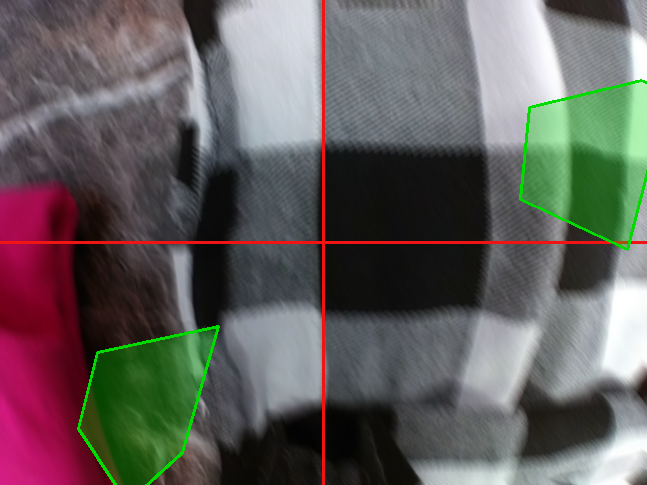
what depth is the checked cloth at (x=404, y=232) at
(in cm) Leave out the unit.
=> 7.9
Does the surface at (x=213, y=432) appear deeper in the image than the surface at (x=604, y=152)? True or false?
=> true
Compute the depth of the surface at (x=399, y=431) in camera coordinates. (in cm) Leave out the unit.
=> 8.3
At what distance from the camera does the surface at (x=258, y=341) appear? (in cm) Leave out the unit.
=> 8.4
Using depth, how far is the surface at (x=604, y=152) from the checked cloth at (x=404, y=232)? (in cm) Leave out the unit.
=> 6.7
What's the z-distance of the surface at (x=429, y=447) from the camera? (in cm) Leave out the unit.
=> 8.2
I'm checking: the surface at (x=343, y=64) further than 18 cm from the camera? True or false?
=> false
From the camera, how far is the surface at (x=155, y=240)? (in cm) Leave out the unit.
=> 8.9
